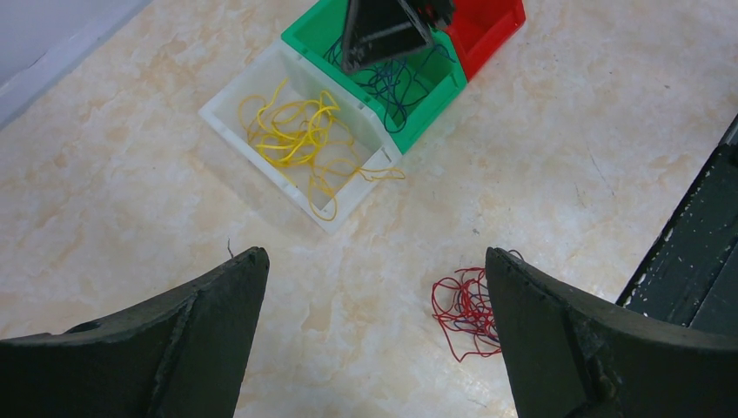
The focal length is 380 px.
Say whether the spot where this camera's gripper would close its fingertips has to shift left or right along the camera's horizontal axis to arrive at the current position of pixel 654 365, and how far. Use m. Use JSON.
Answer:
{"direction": "right", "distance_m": 0.044}

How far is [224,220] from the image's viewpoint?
0.437 meters

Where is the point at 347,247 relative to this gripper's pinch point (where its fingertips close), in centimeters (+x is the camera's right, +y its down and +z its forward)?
(-3.1, 2.4, 27.8)

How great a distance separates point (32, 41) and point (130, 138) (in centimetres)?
17.6

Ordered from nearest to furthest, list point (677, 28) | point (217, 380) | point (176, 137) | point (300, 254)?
point (217, 380) < point (300, 254) < point (176, 137) < point (677, 28)

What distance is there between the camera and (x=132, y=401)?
68 millimetres

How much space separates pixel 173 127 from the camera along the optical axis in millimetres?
467

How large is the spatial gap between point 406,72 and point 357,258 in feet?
0.799

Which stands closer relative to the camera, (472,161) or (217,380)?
(217,380)

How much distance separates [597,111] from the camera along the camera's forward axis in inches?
18.36

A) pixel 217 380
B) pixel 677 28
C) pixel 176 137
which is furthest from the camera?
pixel 677 28

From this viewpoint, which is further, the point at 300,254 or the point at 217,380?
the point at 300,254

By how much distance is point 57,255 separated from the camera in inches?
16.84

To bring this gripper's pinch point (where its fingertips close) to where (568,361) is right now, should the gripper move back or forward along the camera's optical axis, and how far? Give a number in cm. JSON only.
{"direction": "back", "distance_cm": 6.4}

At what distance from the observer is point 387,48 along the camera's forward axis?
0.290 meters

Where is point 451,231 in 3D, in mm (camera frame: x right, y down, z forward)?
(87, 25, 431)

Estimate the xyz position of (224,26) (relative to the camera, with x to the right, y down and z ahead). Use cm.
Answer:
(-20.4, -24.7, 50.5)

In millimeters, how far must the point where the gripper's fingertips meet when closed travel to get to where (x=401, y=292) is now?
276

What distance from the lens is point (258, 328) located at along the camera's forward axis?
40.6 centimetres

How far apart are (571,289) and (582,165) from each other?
40.7 centimetres

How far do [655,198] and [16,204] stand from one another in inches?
29.86

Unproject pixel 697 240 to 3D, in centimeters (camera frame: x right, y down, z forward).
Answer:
(36.6, 3.6, 42.1)

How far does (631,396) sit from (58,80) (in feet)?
2.154

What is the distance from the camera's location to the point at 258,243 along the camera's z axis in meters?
0.430

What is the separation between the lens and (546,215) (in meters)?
0.434

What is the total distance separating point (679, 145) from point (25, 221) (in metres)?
0.789

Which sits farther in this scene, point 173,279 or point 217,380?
point 173,279
